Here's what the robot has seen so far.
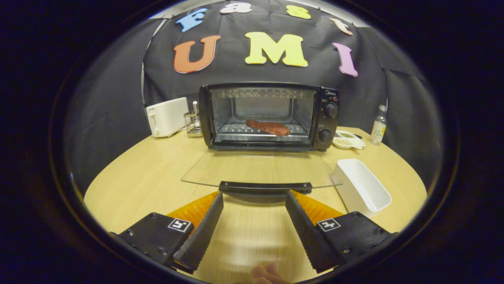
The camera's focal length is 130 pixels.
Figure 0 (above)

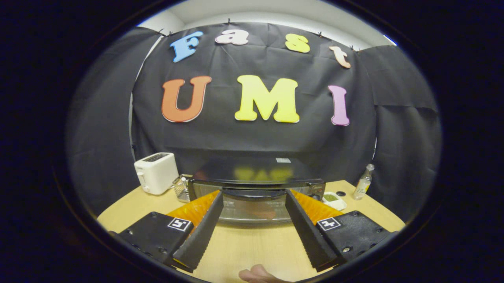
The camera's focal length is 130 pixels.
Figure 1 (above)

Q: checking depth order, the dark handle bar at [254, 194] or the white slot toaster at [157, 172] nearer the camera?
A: The nearer one is the dark handle bar.
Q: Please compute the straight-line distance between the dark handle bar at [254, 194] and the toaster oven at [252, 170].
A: Somewhere around 0.122 m.
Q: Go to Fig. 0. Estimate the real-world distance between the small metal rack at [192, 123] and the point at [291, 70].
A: Straight line: 0.594 m.
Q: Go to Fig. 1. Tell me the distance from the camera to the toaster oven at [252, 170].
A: 0.336 m or so.
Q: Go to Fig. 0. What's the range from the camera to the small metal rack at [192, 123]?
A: About 0.509 m from the camera.
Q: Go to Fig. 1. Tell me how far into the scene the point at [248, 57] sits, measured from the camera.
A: It's roughly 0.602 m from the lens.
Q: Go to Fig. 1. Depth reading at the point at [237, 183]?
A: Estimated at 0.255 m.
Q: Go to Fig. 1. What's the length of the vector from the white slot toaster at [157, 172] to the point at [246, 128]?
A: Close to 0.488 m.
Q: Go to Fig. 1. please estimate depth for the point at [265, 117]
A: Maybe 0.650 m.
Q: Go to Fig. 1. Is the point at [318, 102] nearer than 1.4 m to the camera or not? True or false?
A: True
